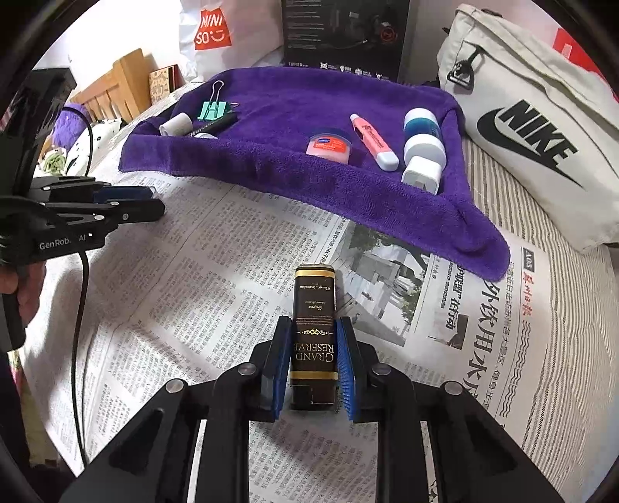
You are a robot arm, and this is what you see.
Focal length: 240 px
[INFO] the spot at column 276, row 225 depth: 6.3 in
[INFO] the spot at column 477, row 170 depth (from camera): 7.8 in
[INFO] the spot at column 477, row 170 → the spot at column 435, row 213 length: 5.8 in
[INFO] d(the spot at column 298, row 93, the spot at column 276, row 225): 8.9 in
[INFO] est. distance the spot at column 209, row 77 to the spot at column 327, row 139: 15.1 in
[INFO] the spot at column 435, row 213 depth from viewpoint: 4.9 in
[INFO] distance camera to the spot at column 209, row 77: 13.0 in
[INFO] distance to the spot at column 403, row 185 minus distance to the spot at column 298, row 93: -5.3 in
